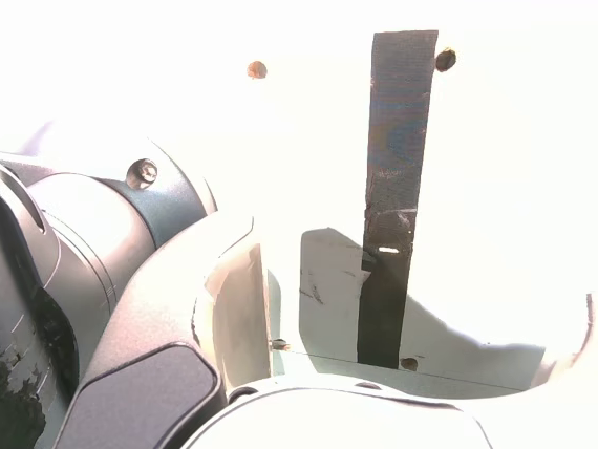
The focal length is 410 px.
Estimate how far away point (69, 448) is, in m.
0.062
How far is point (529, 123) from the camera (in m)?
0.134
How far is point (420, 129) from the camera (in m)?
0.145
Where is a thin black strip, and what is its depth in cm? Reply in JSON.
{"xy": [403, 55], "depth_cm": 13.5}
